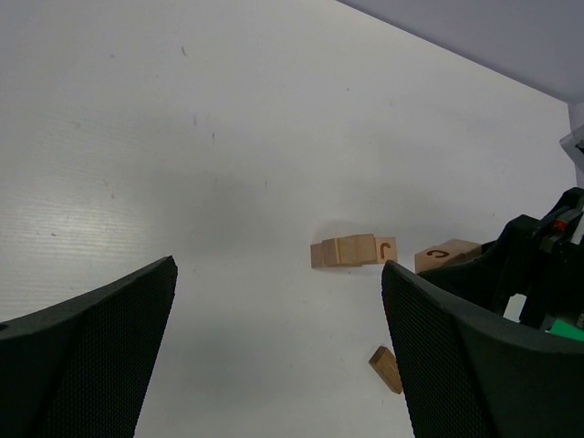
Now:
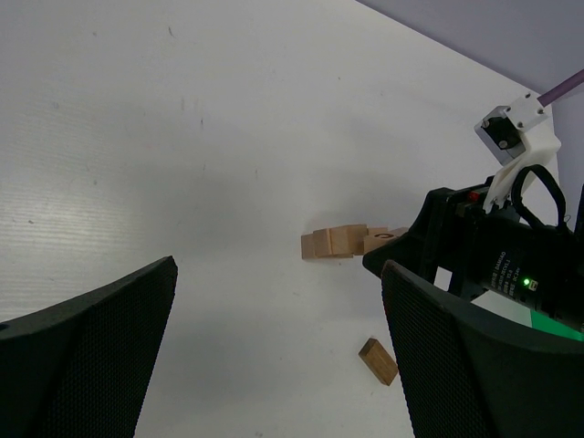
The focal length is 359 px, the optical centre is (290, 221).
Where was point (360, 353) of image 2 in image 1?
[371, 361]
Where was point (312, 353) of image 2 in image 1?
[322, 361]
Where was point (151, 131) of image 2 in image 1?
[165, 146]
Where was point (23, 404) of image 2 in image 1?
on the gripper
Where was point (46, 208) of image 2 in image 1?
[67, 221]
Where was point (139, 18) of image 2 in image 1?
[153, 39]
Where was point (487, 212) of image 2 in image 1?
moved
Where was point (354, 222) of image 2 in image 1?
[364, 231]
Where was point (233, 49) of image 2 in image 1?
[243, 65]
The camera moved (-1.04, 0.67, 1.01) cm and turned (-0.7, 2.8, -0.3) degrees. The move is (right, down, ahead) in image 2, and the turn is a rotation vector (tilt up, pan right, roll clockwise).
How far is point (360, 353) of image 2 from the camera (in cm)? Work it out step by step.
Match in image 1: (371, 361)
Lens distortion: small
With the camera's turn undone = (371, 361) rotated by (0.7, -2.8, 0.3) degrees = (352, 355)
Parallax in x = 352 − 360 = -8 px, too small to triangulate
Depth by eye ≈ 47.2 cm
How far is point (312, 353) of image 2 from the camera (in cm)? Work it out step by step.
Match in image 1: (322, 361)
Lens distortion: small
With the camera's turn undone = (322, 361) rotated by (0.7, -2.8, 0.3) degrees = (304, 356)
Parallax in x = 304 − 312 = -8 px, too small to triangulate
Depth by eye ≈ 44.2 cm
